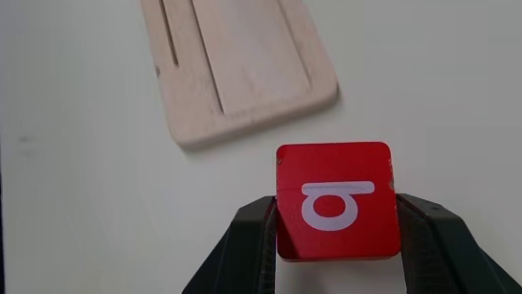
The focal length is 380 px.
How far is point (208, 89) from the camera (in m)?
0.143
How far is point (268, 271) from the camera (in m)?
0.074
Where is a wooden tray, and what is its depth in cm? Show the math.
Location: (241, 61)
Edges: (151, 47), (306, 11)
Size in pixels = √((306 − 151)² + (47 − 11)²) = 159 px
True size ≈ 6.4 cm
Distance from the camera = focal length × true size / size in pixels = 380 × 6.4 / 159 = 15.3 cm
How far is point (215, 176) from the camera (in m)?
0.137
